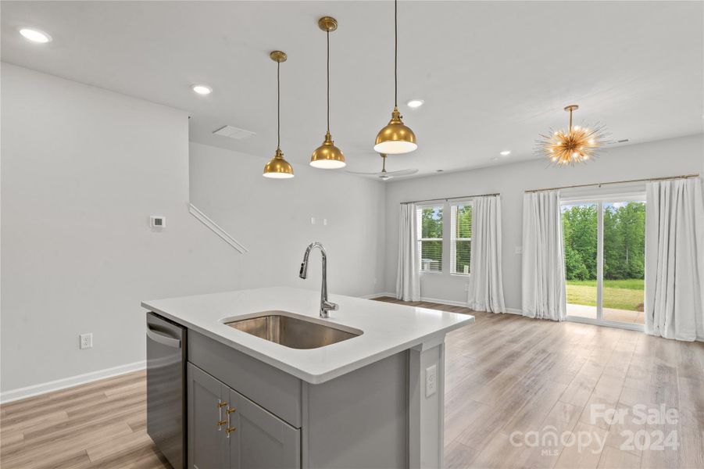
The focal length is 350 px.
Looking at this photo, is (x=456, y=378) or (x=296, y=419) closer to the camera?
(x=296, y=419)

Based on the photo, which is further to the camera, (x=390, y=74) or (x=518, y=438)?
(x=390, y=74)

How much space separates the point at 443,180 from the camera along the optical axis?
23.5 feet

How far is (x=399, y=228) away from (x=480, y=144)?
310cm

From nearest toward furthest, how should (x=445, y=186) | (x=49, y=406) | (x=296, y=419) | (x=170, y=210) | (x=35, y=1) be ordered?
(x=296, y=419), (x=35, y=1), (x=49, y=406), (x=170, y=210), (x=445, y=186)

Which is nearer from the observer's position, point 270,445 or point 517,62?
point 270,445

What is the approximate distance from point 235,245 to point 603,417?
12.6 feet

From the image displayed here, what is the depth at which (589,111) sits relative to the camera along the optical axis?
3725 millimetres

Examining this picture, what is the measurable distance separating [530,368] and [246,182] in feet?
15.2

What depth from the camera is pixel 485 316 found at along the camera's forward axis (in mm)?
5961

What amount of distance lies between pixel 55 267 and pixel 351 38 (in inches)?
123

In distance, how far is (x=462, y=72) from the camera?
2.94 m

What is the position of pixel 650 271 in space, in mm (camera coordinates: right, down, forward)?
(4169, 518, 4824)

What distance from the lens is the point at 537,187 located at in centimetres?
592

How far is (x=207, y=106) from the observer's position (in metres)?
3.67

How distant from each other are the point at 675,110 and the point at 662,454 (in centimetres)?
350

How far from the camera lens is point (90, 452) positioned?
84.4 inches

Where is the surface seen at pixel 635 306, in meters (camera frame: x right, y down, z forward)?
(4.27, 1.08, 5.20)

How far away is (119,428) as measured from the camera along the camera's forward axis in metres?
2.41

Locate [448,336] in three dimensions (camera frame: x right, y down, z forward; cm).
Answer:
(131, 139, 472)

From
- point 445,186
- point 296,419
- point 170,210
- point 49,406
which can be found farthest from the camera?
point 445,186

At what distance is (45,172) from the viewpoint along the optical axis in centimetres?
297

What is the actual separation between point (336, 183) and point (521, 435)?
5.50 meters
